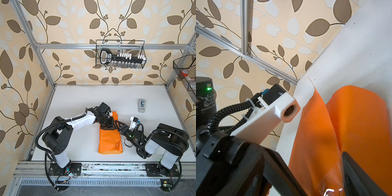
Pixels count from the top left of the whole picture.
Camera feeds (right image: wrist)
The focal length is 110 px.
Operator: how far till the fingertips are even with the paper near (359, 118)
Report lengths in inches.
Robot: It's 1.5 in.
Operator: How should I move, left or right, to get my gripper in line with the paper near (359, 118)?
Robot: Pretty sure it's right.
